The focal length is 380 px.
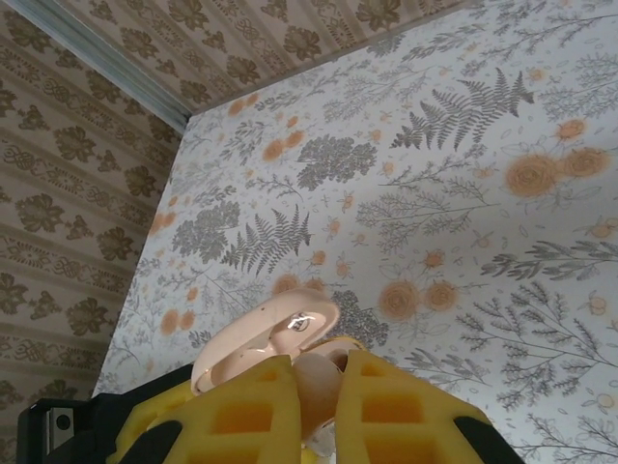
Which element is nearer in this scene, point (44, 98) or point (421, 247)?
point (421, 247)

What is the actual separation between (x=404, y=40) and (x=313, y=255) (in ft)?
1.099

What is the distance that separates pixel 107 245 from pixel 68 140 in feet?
0.658

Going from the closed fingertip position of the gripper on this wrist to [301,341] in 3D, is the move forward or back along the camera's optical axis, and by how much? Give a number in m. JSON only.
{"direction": "forward", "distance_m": 0.034}

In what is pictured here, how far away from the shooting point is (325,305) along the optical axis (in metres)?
0.119

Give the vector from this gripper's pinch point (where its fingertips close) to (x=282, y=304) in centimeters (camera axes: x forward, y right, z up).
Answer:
(2.4, -1.0, 1.3)

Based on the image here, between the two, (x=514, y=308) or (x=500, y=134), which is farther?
(x=500, y=134)

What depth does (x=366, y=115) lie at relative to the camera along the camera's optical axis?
1.678 feet

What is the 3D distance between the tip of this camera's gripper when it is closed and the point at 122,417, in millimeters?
83

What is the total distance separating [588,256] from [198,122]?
0.706 metres

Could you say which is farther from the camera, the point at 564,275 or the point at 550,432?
the point at 564,275

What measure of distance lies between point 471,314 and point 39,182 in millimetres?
691

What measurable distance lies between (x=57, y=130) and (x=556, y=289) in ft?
2.539

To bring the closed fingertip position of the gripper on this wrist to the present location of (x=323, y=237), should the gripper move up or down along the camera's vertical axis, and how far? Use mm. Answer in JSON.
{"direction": "up", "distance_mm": 29}

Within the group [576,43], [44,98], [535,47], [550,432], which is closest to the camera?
[550,432]

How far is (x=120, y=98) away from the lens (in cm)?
75.9

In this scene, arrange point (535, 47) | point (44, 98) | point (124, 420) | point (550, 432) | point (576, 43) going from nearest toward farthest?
point (124, 420), point (550, 432), point (576, 43), point (535, 47), point (44, 98)

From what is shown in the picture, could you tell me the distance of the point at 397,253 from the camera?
15.76 inches

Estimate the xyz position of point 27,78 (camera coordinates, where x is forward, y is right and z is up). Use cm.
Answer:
(62.8, -47.9, 25.7)

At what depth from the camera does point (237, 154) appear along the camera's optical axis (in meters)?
0.649

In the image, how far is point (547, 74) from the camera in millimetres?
387

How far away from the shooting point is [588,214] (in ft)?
1.032

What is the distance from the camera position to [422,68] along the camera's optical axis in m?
0.490

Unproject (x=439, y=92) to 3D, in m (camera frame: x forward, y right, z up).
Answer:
(0.457, 0.156, 0.170)

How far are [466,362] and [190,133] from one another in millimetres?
673

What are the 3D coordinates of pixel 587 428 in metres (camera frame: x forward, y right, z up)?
(0.261, 0.193, -0.138)

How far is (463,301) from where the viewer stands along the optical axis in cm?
34.3
